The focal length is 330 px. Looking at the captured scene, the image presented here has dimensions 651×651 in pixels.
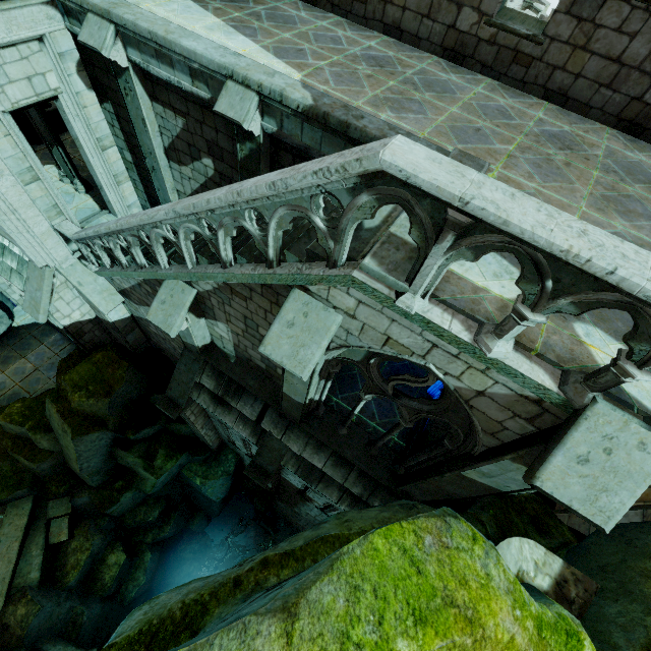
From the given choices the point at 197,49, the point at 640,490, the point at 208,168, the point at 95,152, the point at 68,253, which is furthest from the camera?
the point at 68,253

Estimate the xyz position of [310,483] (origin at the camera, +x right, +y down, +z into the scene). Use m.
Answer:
(-0.37, 3.99, 8.20)

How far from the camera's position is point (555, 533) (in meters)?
4.89

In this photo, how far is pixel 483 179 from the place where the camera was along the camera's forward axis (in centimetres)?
234

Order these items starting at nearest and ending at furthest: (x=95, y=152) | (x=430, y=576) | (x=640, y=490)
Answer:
(x=430, y=576) < (x=640, y=490) < (x=95, y=152)

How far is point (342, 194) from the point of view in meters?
2.94

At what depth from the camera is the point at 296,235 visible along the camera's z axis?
462 centimetres

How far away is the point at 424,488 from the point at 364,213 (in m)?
5.56

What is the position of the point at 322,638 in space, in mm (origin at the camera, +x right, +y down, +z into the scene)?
(-17, 2143, 2230)

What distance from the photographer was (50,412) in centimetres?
1061

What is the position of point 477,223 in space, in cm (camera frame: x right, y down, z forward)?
(114, -77, 245)

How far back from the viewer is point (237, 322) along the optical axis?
667 cm

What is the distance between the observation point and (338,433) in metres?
7.73

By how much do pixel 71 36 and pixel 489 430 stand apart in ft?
36.3

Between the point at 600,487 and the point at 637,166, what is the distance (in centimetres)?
563

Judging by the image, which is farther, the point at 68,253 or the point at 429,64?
the point at 68,253

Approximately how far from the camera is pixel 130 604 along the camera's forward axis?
14.1 m

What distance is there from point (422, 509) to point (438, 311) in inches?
101

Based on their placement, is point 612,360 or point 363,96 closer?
point 612,360

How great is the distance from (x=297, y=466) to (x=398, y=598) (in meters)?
6.10

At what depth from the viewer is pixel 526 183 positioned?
473 centimetres

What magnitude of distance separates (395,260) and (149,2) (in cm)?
745

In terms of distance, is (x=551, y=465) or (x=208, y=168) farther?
(x=208, y=168)
